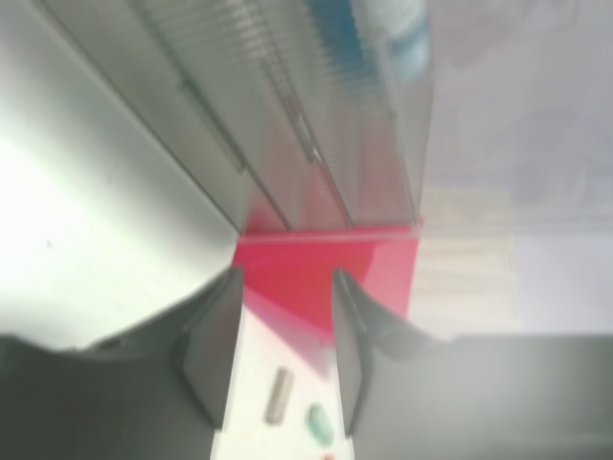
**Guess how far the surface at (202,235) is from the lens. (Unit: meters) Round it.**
0.30

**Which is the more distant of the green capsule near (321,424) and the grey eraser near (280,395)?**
green capsule

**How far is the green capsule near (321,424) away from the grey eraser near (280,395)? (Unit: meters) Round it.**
0.14

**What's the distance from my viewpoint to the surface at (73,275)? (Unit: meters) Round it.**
0.20

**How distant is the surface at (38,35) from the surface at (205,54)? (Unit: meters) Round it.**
0.08

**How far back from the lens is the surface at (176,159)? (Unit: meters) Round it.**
0.27

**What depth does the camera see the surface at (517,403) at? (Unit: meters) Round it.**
0.03

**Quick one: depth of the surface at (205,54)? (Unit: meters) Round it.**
0.19

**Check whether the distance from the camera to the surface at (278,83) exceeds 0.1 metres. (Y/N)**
Y

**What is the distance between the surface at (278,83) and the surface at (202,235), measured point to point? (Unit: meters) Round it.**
0.14

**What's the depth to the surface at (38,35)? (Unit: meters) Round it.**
0.18

